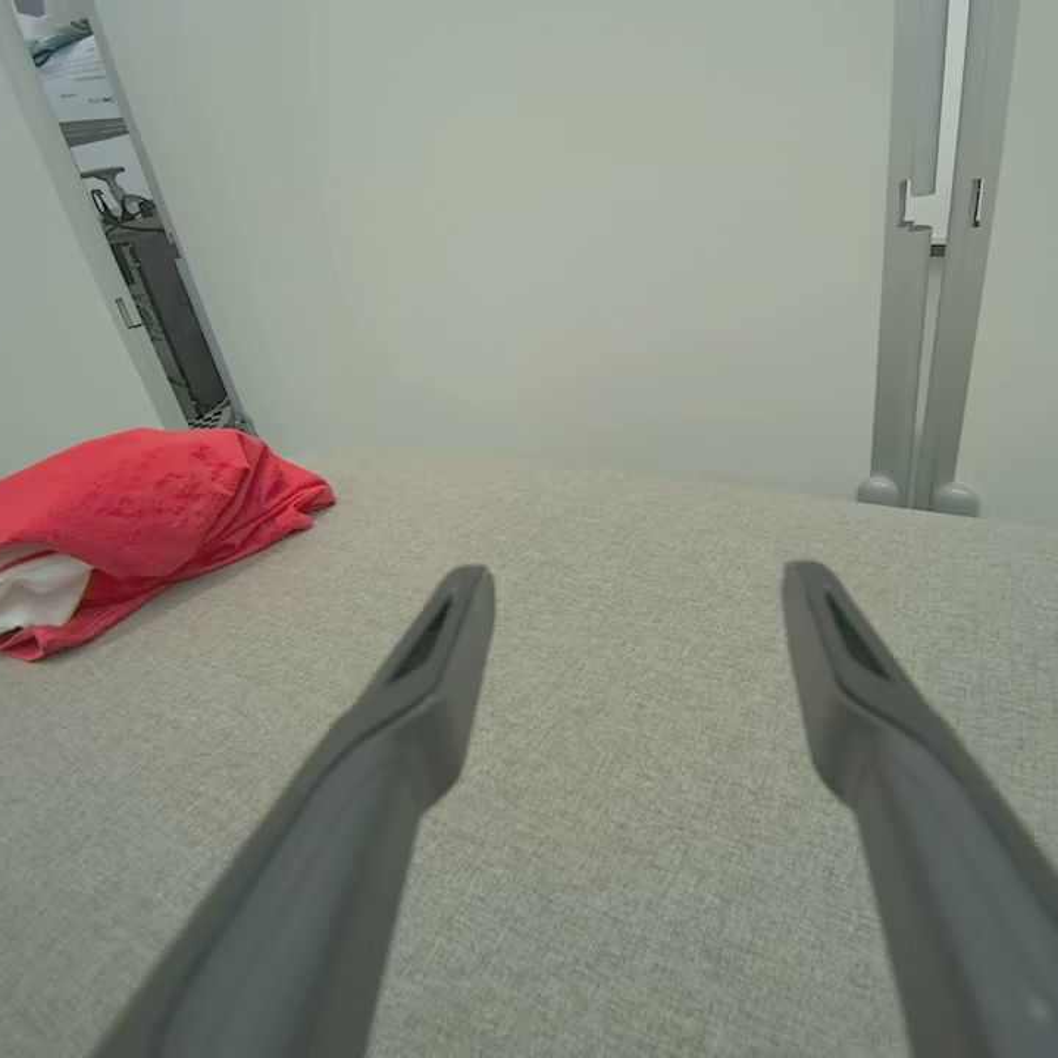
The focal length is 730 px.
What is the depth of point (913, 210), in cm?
58.0
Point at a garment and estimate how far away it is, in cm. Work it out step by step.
Position in the image: (99, 531)
Edges: (66, 451), (143, 606)
Apparent size = √((143 - 66)² + (606 - 451)²) = 173 px
Physical size ≈ 9.3 cm
Distance = focal length · physical size / apparent size = 730 · 9.3 / 173 = 39.2 cm
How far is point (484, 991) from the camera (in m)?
0.20
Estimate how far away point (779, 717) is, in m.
0.27
